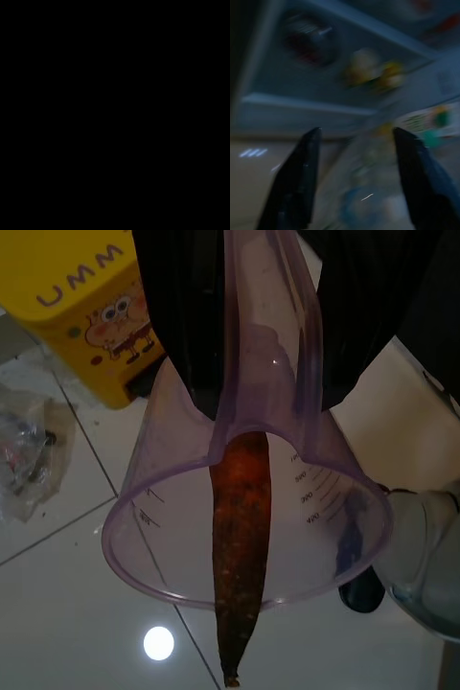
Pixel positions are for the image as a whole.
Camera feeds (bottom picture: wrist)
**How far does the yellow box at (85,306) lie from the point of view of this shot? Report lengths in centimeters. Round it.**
Around 42 cm.

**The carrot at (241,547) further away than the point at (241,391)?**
Yes.

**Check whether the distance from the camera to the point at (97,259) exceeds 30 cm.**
Yes.

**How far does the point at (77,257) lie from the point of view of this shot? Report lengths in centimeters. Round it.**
Its depth is about 42 cm.

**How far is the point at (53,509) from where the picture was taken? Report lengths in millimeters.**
Depth: 616 mm.

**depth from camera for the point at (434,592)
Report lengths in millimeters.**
Its depth is about 289 mm.

